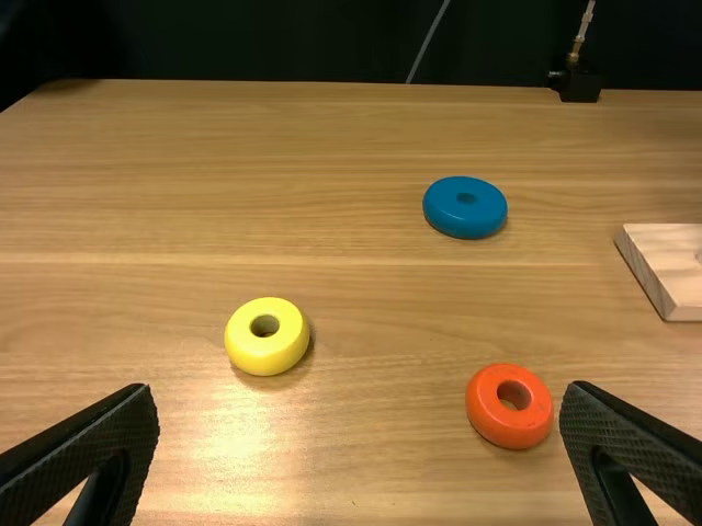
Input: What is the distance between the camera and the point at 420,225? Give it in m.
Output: about 0.346 m
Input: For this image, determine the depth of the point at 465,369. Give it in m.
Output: about 0.246 m
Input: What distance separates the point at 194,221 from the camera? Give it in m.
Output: about 0.344 m
